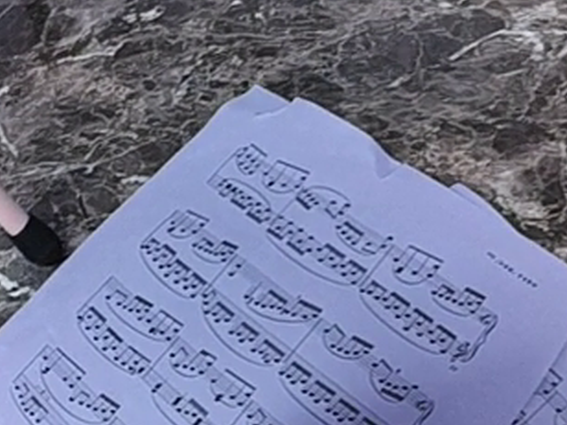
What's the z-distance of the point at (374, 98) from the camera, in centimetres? Estimated at 32.7 cm.
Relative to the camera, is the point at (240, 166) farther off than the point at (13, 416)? Yes
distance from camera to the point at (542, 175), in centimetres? Somewhere near 28.8 cm.
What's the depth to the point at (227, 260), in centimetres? 28.8 cm, roughly.
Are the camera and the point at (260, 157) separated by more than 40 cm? No
